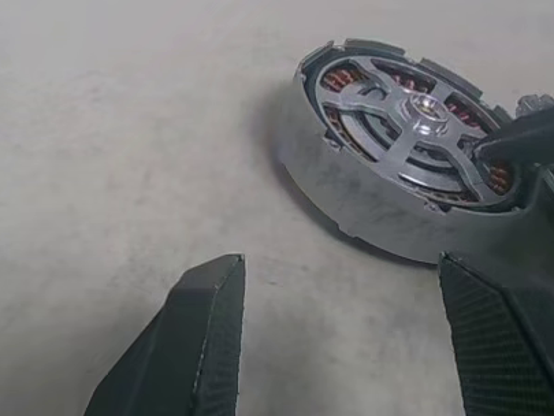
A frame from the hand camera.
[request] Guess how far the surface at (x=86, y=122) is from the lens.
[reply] The camera is separated from the surface at (x=86, y=122) by 15.5 cm.
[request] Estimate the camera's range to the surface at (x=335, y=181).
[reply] From the viewpoint of this photo, the surface at (x=335, y=181) is 15.4 cm away.
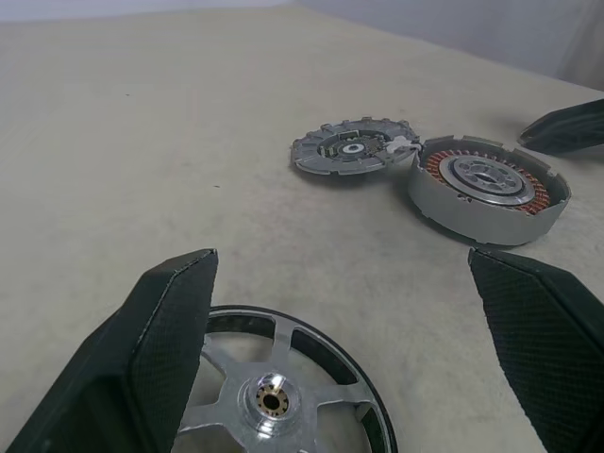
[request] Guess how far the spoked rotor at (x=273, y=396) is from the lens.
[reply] The camera is separated from the spoked rotor at (x=273, y=396) by 10.5 cm.
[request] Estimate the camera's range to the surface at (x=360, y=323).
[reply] From the viewpoint of this photo, the surface at (x=360, y=323) is 15.8 cm away.
